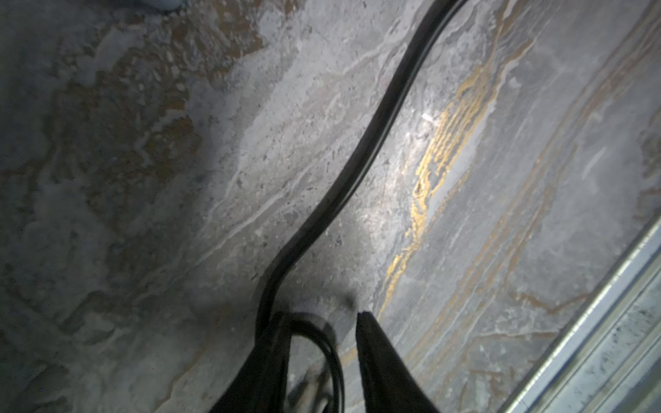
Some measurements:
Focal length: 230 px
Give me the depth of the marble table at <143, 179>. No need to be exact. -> 84 millimetres
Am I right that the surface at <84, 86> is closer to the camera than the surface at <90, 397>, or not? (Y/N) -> Y
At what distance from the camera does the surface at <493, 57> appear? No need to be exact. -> 83 millimetres
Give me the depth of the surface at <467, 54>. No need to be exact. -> 82 millimetres
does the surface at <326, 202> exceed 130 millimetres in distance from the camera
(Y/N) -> N
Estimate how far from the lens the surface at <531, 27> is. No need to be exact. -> 81 millimetres
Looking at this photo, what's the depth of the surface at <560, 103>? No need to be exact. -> 88 millimetres
